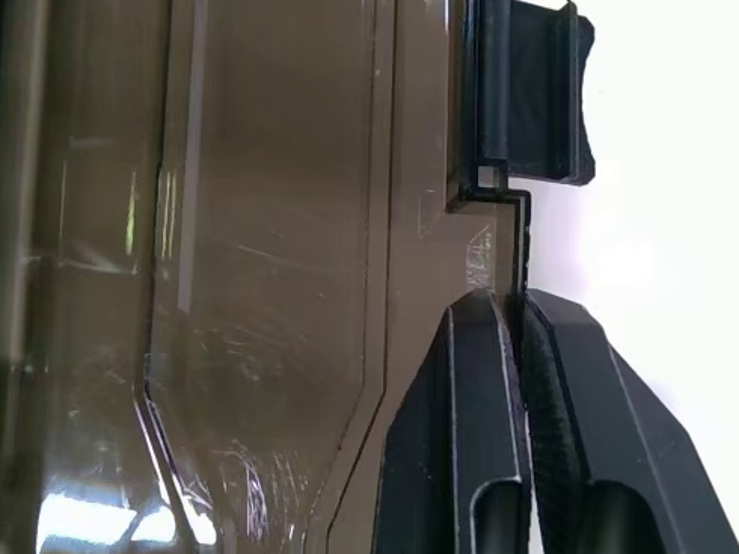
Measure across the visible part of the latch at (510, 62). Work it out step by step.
Real size ≈ 2.5 cm
Edges: (451, 62), (585, 62)
Size in pixels = 585 - 451 = 134 px
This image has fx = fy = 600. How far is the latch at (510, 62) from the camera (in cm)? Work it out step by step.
Distance from the camera = focal length * real size / size in pixels = 600 * 2.5 / 134 = 11.2 cm
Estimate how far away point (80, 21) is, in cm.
10.2
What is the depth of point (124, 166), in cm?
10.4
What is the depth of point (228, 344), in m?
0.11
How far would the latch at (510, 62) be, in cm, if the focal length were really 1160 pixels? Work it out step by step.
Distance from the camera = focal length * real size / size in pixels = 1160 * 2.5 / 134 = 21.6 cm
